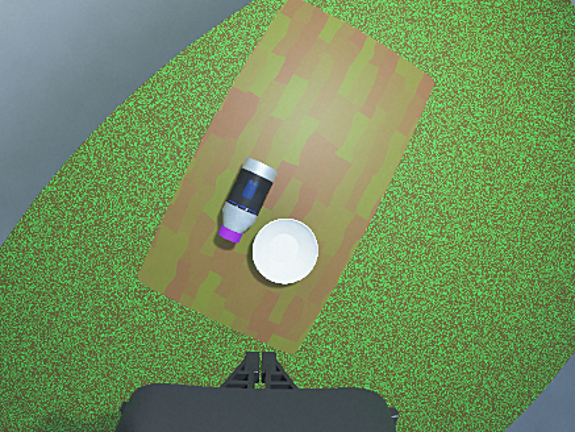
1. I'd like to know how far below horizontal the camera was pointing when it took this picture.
82 deg
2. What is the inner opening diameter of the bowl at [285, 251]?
8.5 cm
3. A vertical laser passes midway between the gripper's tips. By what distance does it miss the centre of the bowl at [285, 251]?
4.4 cm
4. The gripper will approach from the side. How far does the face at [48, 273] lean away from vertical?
90 deg
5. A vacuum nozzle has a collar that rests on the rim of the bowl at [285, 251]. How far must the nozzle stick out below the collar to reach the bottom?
2.3 cm
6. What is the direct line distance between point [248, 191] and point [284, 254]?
10.9 cm
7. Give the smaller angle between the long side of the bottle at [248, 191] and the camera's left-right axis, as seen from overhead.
64 deg
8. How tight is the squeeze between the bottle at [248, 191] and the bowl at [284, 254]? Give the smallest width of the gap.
1.2 cm
